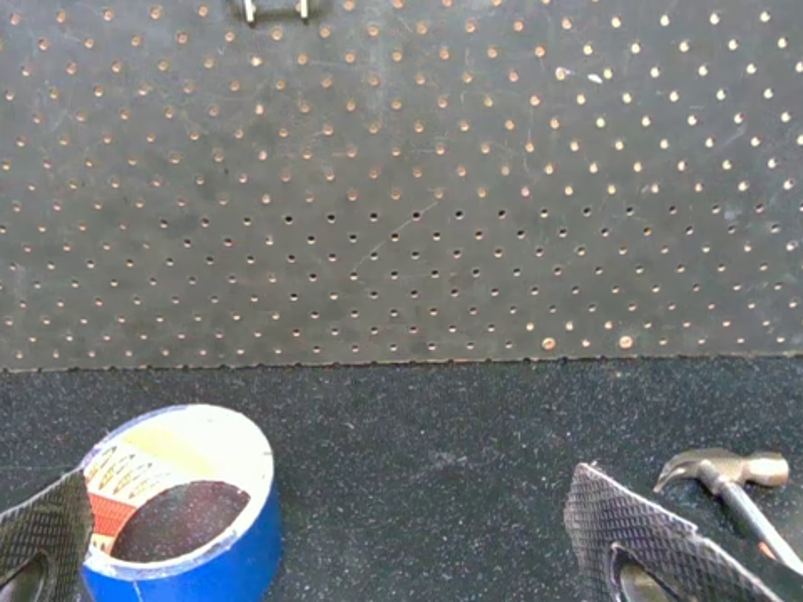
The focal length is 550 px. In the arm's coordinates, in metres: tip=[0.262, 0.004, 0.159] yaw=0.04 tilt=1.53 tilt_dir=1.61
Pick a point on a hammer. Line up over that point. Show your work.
Hammer: pixel (726, 479)
Going straight down, the gripper lands: below the image
Gap right in the image ≈ 0.182 m
Gap up in the image ≈ 0.114 m
Image right, in the arm's axes = (cos(yaw), sin(yaw)) = (cos(0.04), sin(0.04)) = (0.999, 0.040)
Image up, in the arm's axes = (-sin(yaw), cos(yaw)) = (-0.040, 0.999)
Move = gap right × image right + gap up × image up = 0.182 × (0.999, 0.040) + 0.114 × (-0.040, 0.999) = (0.177, 0.121) m
Goal = tip + move = (0.262, 0.004) + (0.177, 0.121) = (0.439, 0.125) m
Distance to move = √(0.177² + 0.121²) = 0.214 m
Lined up before moving (within 0.02 m)? 0.214 ≥ 0.02, so no
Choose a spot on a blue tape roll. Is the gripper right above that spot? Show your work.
Blue tape roll: pixel (181, 505)
Going straight down, the gripper lands: below the image
Gap right in the image ≈ -0.083 m
Gap up in the image ≈ 0.115 m
Image right, in the arm's axes = (cos(yaw), sin(yaw)) = (cos(0.04), sin(0.04)) = (0.999, 0.040)
Image up, in the arm's axes = (-sin(yaw), cos(yaw)) = (-0.040, 0.999)
Move = gap right × image right + gap up × image up = -0.083 × (0.999, 0.040) + 0.115 × (-0.040, 0.999) = (-0.088, 0.112) m
Goal = tip + move = (0.262, 0.004) + (-0.088, 0.112) = (0.174, 0.116) m
Distance to move = √((-0.088)² + 0.112²) = 0.142 m
Lined up (within 0.02 m)? 0.142 ≥ 0.02, so no
